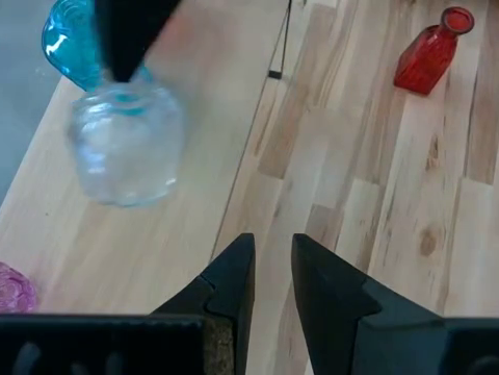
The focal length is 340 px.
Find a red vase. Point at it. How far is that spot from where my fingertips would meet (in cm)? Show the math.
Where the fingertips would meet: pixel (277, 249), depth ≈ 11.0 cm
Red vase: pixel (425, 58), depth ≈ 42.6 cm
Ahead = object depth - fingertip depth = 42.6 - 11.0 = 31.6 cm
Right of the fingertips ≈ 21.9 cm
Down from the fingertips ≈ -18.7 cm
Total distance = sqrt(ahead^2 + right^2 + down^2) = sqrt(31.6^2 + 21.9^2 + (-18.7)^2) = 42.8 cm
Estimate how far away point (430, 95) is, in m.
0.47
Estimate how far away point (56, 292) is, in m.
0.28
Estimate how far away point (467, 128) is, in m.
0.46
